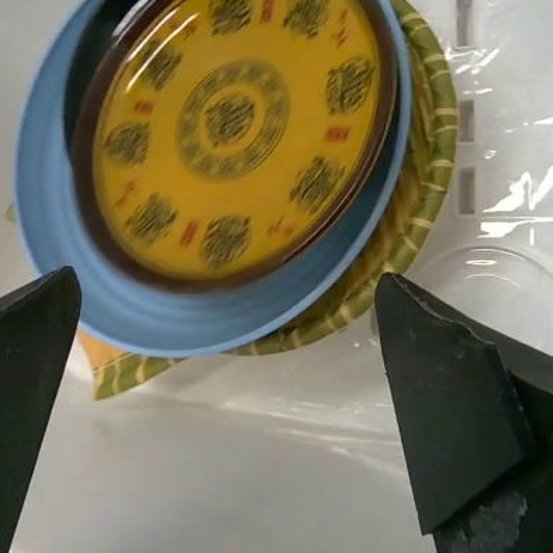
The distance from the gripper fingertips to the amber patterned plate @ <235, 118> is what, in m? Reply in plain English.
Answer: I estimate 0.104 metres.
